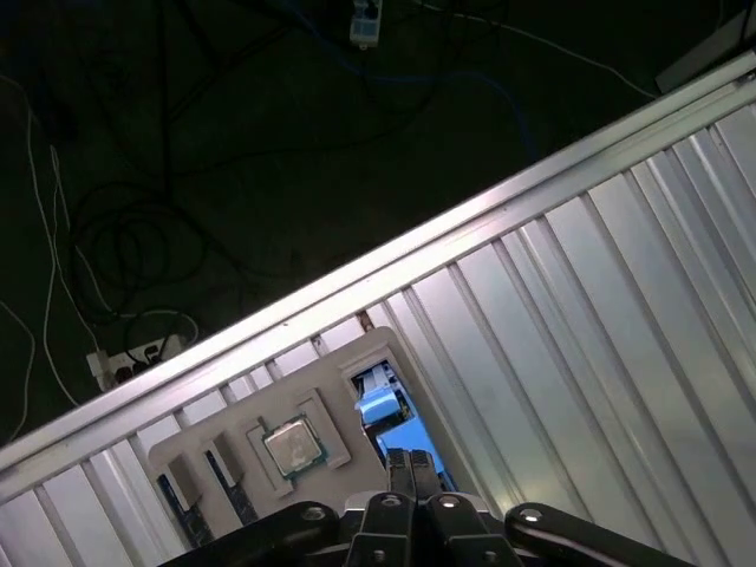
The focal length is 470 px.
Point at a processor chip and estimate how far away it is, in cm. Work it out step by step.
Position in the image: (292, 445)
Edges: (282, 427), (305, 468)
Span in the image = √((305 − 282)² + (468 − 427)²) = 47 px
Actual span ≈ 3.5 cm
Distance from the camera = focal length × actual span ÷ span in the image = 470 × 3.5 ÷ 47 = 35.0 cm
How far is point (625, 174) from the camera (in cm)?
37.1
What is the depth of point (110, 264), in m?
1.190
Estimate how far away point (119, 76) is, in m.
1.186
